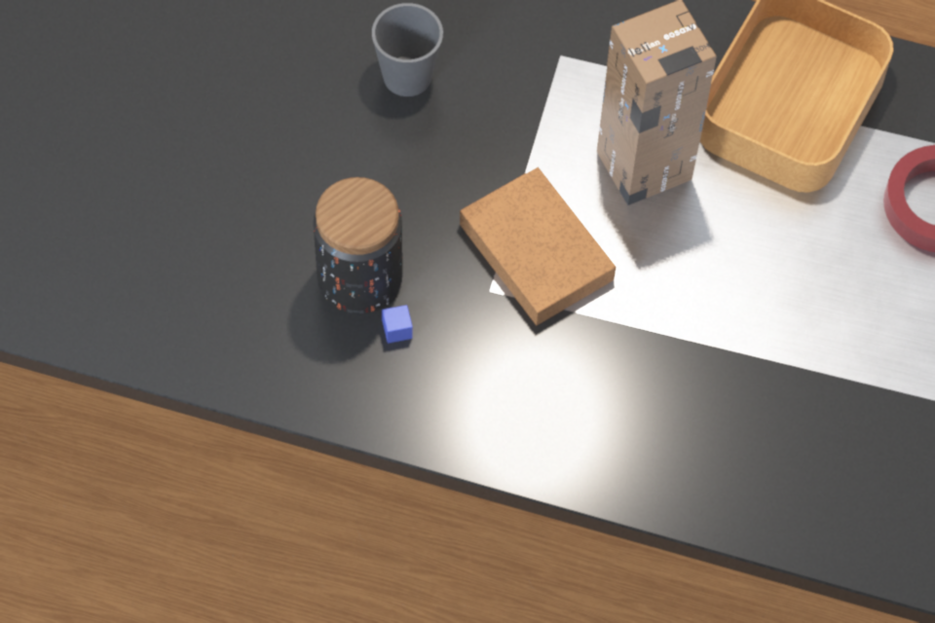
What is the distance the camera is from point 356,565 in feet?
10.018

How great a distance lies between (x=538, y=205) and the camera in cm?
235.7

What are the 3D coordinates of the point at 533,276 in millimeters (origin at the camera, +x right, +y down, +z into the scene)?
(62, -32, 2321)

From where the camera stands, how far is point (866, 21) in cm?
243.5

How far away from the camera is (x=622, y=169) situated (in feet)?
7.746

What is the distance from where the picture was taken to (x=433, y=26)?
240.6cm

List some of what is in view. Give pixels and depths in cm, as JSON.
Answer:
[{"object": "jar", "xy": [358, 245], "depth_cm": 221.9}, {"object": "cup", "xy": [407, 47], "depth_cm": 245.1}]

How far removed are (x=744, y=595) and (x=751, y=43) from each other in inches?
33.12

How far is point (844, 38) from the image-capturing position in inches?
97.42

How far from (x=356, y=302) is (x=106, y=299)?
0.239 meters

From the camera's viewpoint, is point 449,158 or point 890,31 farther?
point 890,31

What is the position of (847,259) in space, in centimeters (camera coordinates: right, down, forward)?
(36.4, -5.0, 236.8)

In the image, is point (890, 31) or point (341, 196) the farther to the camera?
point (890, 31)

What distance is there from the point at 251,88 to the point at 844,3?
1273 millimetres

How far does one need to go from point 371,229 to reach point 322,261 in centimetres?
6.7

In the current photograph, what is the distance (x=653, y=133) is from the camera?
2.286 metres

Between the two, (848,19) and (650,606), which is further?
(650,606)

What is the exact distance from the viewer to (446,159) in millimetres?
2412
